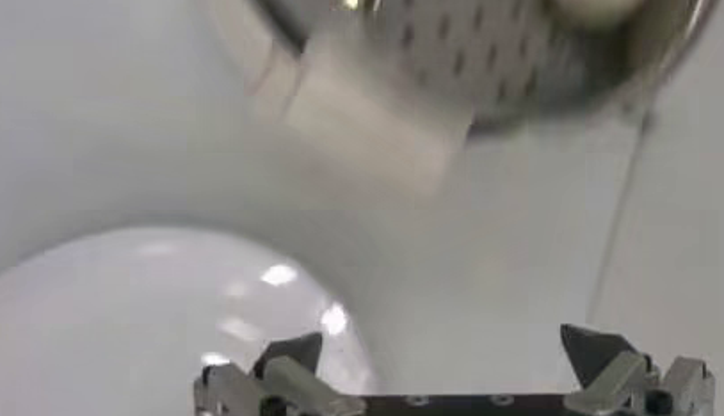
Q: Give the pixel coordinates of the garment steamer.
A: no garment steamer in this image
Q: Say whether the spot at pixel x=52, y=329 is located less than 24 cm from the camera that shot this. Yes or no?
A: no
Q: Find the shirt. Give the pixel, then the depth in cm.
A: no shirt in view
Q: Find the steamer. Give the pixel, then the depth in cm.
A: x=433, y=31, 31.6 cm
Q: Camera-to-spot at pixel x=596, y=128 range, in cm?
A: 54.4
